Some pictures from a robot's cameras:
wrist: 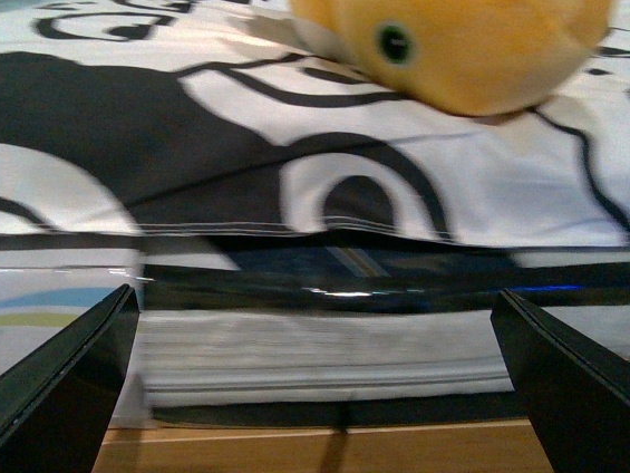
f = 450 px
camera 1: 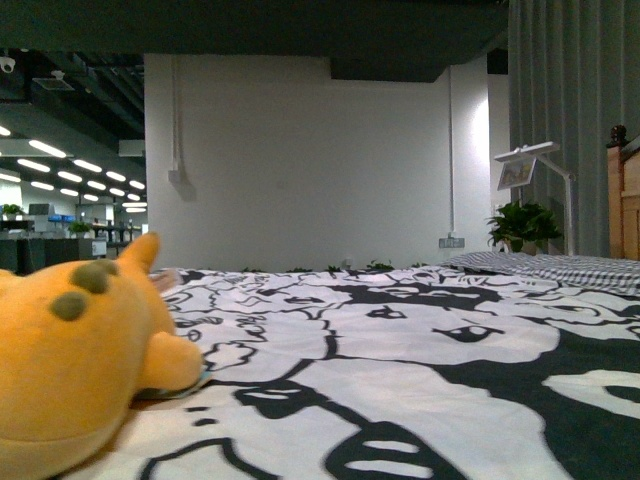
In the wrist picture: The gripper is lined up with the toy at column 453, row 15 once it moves 5.6 cm right and 5.1 cm up.
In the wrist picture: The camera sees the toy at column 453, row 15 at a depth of 15.9 cm.
